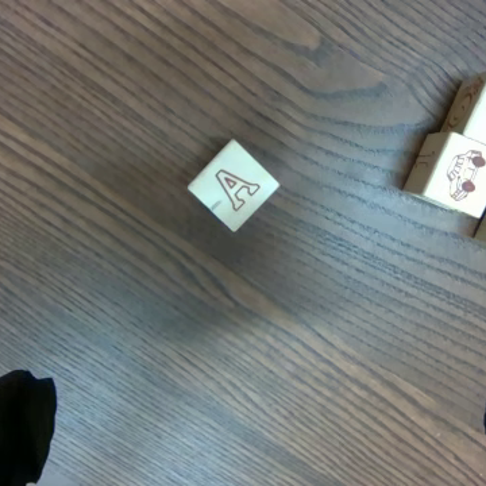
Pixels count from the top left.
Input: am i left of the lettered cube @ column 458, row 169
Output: yes
